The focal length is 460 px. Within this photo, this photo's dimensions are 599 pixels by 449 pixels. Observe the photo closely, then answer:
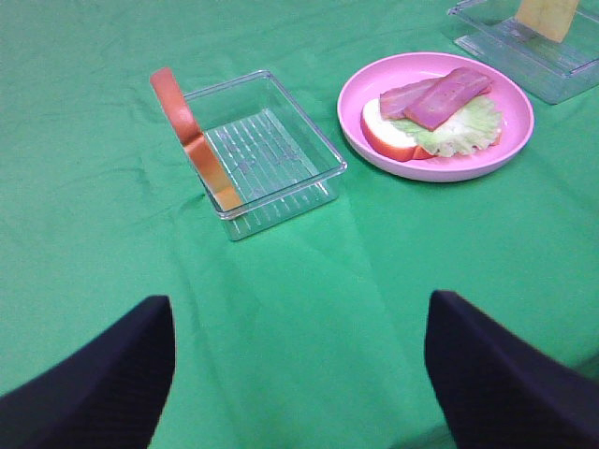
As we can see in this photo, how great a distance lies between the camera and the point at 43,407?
0.230ft

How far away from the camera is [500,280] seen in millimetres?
404

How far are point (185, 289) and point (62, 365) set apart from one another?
0.337 m

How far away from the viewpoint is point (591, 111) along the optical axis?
54.3 cm

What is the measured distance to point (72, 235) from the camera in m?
0.462

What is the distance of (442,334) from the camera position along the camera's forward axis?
0.108 metres

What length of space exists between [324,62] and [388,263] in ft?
1.114

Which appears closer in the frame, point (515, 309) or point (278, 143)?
point (515, 309)

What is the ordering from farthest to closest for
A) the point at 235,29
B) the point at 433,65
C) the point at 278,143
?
the point at 235,29
the point at 433,65
the point at 278,143

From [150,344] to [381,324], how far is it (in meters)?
0.305

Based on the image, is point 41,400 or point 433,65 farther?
point 433,65

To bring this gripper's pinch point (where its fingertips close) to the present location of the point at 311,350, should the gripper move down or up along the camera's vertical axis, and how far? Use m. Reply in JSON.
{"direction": "down", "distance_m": 0.085}

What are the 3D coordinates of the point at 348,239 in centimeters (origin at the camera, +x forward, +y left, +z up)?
(43.9, -4.9, -3.4)

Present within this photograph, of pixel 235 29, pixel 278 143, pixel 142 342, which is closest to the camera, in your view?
pixel 142 342

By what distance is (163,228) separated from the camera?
1.513ft

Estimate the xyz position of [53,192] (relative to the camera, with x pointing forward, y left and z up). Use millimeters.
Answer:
(503, 263, 13)

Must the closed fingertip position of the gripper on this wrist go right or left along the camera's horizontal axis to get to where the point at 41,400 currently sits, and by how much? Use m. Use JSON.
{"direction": "left", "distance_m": 0.040}

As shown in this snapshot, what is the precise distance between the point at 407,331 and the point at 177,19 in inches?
24.18

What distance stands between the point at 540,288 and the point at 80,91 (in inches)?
23.33

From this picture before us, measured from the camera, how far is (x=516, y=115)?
515mm

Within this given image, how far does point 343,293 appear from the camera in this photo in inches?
15.83

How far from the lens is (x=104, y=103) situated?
23.86 inches

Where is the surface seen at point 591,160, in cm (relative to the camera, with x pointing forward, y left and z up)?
(49.2, -30.9, 4.6)

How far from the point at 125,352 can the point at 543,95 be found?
596 mm

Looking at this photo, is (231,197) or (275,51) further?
(275,51)

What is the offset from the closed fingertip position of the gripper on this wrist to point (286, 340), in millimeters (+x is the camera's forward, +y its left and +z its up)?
(256, 9, -79)

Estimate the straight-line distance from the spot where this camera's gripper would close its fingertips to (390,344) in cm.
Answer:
27.2
